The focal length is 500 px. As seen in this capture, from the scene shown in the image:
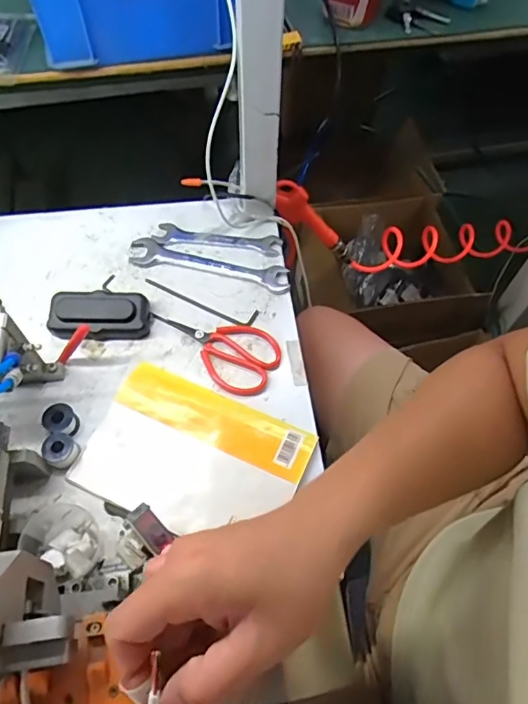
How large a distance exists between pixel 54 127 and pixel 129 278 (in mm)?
1114

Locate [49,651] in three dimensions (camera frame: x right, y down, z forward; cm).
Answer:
(-11.5, 16.0, 27.0)

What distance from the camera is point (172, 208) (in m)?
0.659

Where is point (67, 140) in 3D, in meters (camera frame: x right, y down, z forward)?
(-0.583, -0.629, 1.500)

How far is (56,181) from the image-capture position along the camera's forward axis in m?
1.629

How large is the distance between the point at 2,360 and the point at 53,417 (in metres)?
0.085

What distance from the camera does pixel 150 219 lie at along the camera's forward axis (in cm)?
64.6

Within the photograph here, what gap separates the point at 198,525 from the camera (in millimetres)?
470

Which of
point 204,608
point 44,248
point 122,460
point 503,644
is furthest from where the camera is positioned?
point 44,248

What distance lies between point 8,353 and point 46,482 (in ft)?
0.434

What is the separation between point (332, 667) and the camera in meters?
0.301

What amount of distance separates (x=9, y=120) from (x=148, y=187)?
42.6 cm

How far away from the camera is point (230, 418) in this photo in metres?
0.515

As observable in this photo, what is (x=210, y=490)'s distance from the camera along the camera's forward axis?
482mm

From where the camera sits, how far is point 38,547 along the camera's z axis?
0.443 m

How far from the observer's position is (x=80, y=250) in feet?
2.050

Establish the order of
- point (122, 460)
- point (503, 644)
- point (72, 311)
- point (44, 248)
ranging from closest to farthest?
point (503, 644) < point (122, 460) < point (72, 311) < point (44, 248)

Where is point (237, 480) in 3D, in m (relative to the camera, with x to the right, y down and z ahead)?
(-0.026, 0.123, 0.484)

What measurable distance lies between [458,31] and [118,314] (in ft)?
1.848

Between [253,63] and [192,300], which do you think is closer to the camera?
[253,63]

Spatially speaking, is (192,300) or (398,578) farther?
(192,300)

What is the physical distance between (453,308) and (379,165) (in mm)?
571

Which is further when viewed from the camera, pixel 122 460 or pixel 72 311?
pixel 72 311
